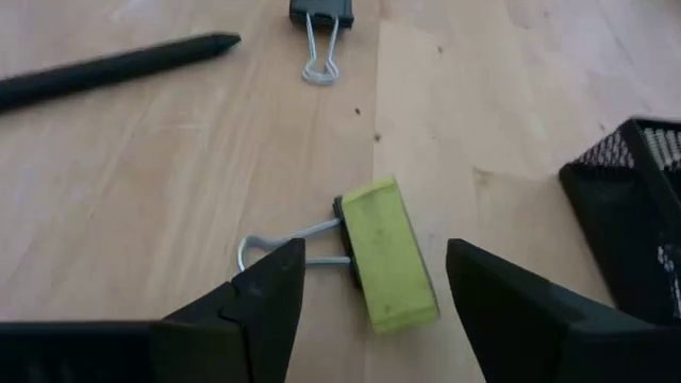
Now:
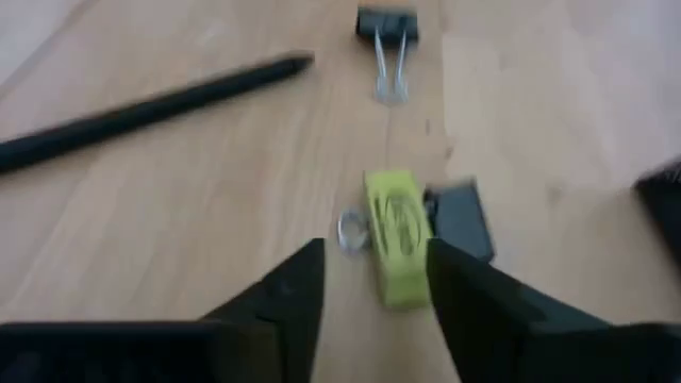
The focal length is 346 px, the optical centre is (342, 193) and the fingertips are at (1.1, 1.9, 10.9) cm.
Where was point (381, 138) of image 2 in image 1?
[307, 121]
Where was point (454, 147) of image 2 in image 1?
[384, 131]
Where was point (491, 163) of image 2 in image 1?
[420, 147]
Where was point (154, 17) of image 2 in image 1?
out of view
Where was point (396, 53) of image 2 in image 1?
[329, 36]
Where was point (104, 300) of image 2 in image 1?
out of view
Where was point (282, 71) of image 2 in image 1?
[203, 50]
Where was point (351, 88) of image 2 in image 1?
[280, 70]
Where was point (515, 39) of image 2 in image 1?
[455, 29]
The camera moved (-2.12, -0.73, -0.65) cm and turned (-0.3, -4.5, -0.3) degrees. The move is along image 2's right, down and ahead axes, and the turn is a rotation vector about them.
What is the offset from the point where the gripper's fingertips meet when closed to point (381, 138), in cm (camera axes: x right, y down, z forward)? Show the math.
In image 1: (307, 121)
Lens distortion: small
With the camera's turn undone = (307, 121) rotated by (0.3, 4.5, 0.3) degrees = (335, 119)
Disparity in x = 335 - 381 = -46 px
Pixels from centre = 335 - 342 = -7 px
Depth = (focal length * move right - pixels from centre * move ahead) / disparity = (346 * (-2.12) - (-7) * (-0.65)) / (-46) = (-733.52 - 4.55) / (-46) = -738.07 / (-46) = 16.0 cm
Right of the camera = (x - centre x) * depth / focal length = (381 - 342) * 16.0 / 346 = 1.8 cm
Down from the camera = (y - centre y) * depth / focal length = (138 - 193) * 16.0 / 346 = -2.5 cm
Offset = (right, down, depth) - fingertips = (1.8, -2.5, 16.0) - (1.1, 1.9, 10.9) = (0.7, -4.4, 5.1) cm
Would closing now pinch that exact spot? no
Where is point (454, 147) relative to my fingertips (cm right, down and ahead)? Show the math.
In image 1: (384, 131)
Lens distortion: small
With the camera's turn undone = (384, 131) rotated by (0.3, 4.5, 0.3) degrees = (412, 129)
Disparity in x = 412 - 454 = -42 px
Pixels from centre = 412 - 342 = 70 px
Depth = (focal length * move right - pixels from centre * move ahead) / disparity = (346 * (-2.12) - 70 * (-0.65)) / (-42) = (-733.52 - (-45.5)) / (-42) = -688.02 / (-42) = 16.4 cm
Right of the camera = (x - centre x) * depth / focal length = (454 - 342) * 16.4 / 346 = 5.3 cm
Down from the camera = (y - centre y) * depth / focal length = (147 - 193) * 16.4 / 346 = -2.2 cm
Offset = (right, down, depth) - fingertips = (5.3, -2.2, 16.4) - (1.1, 1.9, 10.9) = (4.2, -4.1, 5.5) cm
Would closing now pinch that exact spot? no
